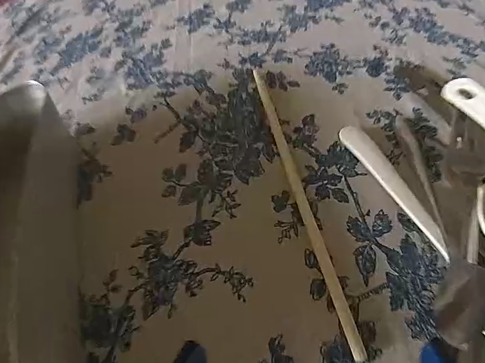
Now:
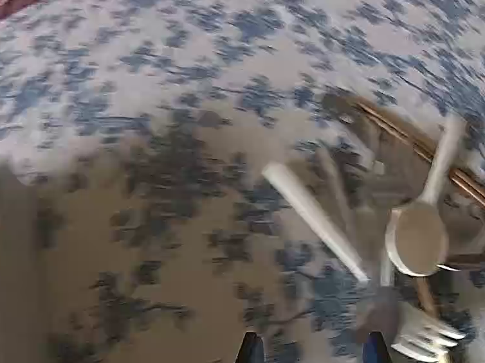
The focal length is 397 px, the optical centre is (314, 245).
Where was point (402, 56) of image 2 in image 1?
[473, 39]
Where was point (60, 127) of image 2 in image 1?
[110, 80]
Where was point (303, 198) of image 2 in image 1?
[381, 166]
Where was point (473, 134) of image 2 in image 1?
out of view
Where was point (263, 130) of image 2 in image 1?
[333, 95]
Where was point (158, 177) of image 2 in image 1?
[217, 133]
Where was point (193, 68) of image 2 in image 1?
[256, 31]
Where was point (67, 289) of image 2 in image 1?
[105, 246]
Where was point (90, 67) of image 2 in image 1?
[144, 25]
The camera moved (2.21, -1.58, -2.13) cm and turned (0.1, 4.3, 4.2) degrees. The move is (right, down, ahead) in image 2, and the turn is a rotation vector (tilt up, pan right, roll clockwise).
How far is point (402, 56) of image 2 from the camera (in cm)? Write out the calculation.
Match in image 1: (473, 39)
Lens distortion: too large to triangulate
Estimated depth ≈ 31.1 cm
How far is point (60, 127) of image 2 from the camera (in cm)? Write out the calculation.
Match in image 1: (110, 80)
Lens distortion: too large to triangulate
Estimated depth ≈ 25.5 cm
